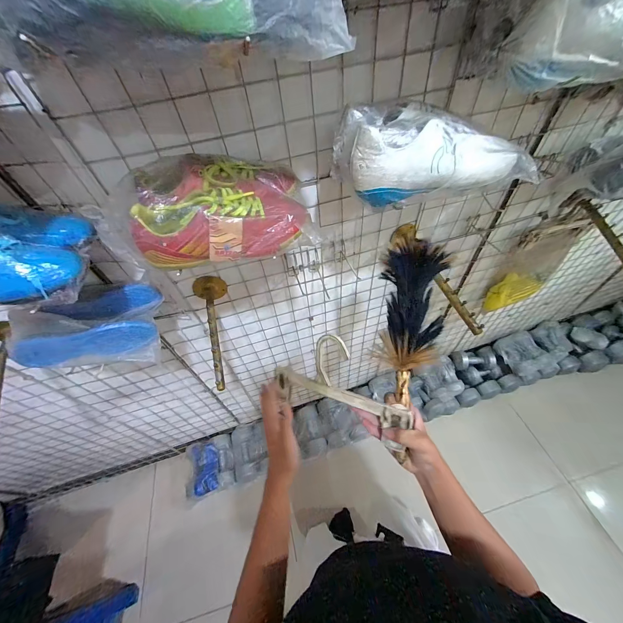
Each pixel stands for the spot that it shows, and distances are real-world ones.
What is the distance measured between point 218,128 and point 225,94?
1.71 inches

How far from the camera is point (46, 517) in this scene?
3.925 feet

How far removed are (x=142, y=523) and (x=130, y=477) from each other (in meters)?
0.213

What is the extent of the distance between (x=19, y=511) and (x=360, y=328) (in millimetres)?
1660

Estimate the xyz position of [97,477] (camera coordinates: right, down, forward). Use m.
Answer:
(-1.052, 0.815, 1.286)

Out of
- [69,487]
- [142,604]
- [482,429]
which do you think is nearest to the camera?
[142,604]

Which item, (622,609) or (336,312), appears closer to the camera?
(336,312)

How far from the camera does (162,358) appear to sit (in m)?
0.773

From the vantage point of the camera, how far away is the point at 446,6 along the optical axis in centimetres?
36.4

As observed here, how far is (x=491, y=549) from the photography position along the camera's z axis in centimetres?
32.3

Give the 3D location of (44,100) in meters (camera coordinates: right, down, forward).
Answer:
(-0.329, -0.260, 0.322)

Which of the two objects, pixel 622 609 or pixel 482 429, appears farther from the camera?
pixel 482 429

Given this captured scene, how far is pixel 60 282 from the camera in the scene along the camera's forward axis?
314 millimetres

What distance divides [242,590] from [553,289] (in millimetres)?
1538

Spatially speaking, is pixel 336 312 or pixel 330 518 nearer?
pixel 336 312

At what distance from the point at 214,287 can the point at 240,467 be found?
98.7 centimetres

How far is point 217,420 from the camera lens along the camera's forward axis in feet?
3.855

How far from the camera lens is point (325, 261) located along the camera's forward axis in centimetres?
66.3

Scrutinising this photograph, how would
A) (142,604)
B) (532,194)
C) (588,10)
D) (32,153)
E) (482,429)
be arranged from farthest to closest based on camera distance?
(482,429) → (142,604) → (532,194) → (32,153) → (588,10)

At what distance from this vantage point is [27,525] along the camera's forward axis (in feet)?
3.760

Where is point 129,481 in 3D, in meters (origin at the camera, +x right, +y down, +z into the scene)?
(-0.877, 0.823, 1.264)

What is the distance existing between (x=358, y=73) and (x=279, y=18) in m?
0.248

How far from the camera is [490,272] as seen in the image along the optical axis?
0.900 metres
